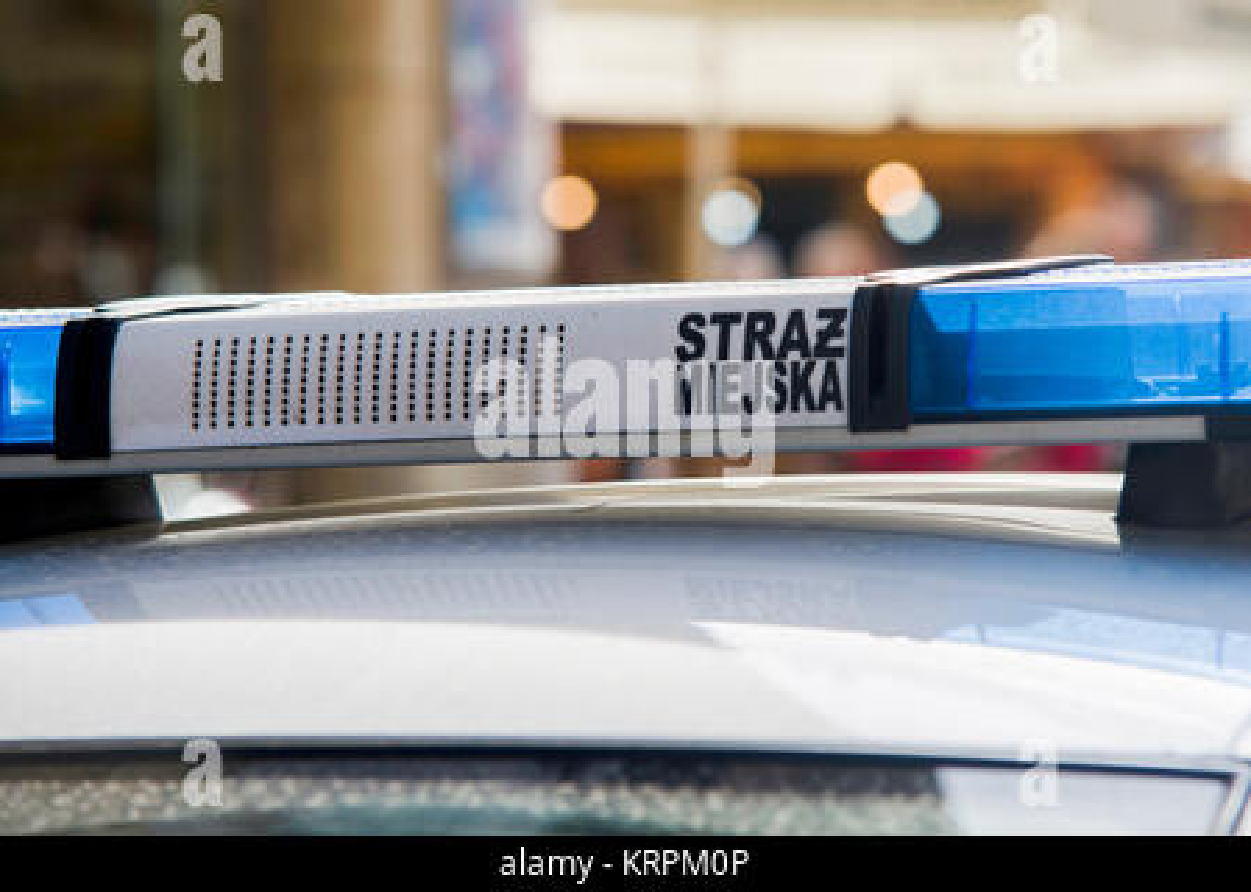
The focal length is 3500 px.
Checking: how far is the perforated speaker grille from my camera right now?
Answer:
2.07 m
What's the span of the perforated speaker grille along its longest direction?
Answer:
0.22 m
